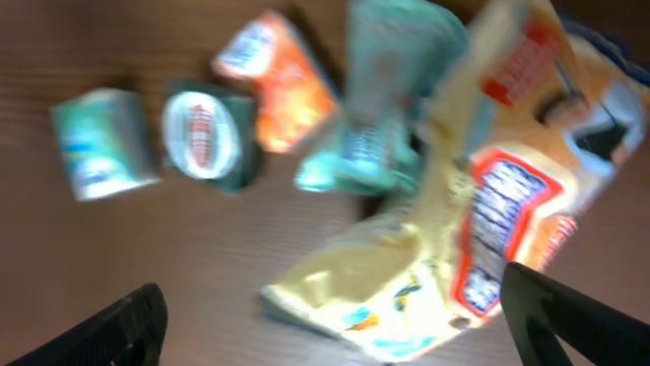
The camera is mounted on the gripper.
In millimetres, how far is the teal packet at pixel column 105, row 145 from the fingertips along x, y and z, given camera axes x right, y down, z forward? Positive values mean it lies in that axis's positive direction from the fingertips.

(-155, -60, 140)

